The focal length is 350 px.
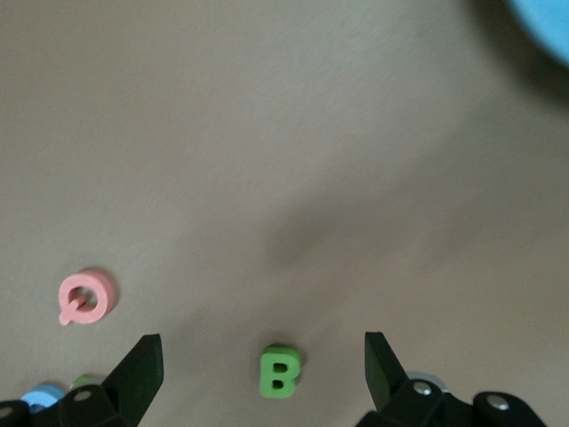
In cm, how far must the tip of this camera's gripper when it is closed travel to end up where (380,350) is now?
5.9

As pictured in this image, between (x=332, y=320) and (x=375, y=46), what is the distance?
16.7 centimetres

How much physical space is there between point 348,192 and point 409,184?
0.121ft

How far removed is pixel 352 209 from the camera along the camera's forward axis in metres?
0.21

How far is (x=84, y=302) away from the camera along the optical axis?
22.1cm

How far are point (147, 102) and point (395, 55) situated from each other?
147 millimetres

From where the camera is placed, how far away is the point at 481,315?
0.22m

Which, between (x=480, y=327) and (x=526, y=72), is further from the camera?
(x=480, y=327)

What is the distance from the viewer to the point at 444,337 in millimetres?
219

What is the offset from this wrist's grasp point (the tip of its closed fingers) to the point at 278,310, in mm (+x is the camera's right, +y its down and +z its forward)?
(6, 1, 56)

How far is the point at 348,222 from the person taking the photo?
0.21 m

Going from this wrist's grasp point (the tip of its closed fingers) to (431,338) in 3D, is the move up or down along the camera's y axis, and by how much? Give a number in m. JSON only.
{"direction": "down", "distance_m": 0.019}

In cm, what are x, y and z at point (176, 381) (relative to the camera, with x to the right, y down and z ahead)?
(-7.4, 11.2, 22.9)

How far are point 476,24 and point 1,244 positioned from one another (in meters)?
0.32

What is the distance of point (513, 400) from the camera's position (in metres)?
0.09

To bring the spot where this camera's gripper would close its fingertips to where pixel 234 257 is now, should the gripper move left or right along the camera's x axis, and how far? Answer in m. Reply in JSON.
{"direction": "left", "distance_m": 0.022}

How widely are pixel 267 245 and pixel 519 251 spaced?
155 mm

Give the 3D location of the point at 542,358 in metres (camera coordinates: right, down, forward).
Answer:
(0.164, 0.092, 0.218)

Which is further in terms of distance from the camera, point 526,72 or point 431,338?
point 431,338

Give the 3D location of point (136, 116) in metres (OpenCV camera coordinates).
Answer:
(-0.090, -0.059, 0.205)

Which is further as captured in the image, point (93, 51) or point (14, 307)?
point (14, 307)

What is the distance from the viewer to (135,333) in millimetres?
225

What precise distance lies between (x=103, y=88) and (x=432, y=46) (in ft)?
0.63

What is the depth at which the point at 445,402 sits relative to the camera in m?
0.10

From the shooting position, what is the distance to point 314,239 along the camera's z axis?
0.21 meters
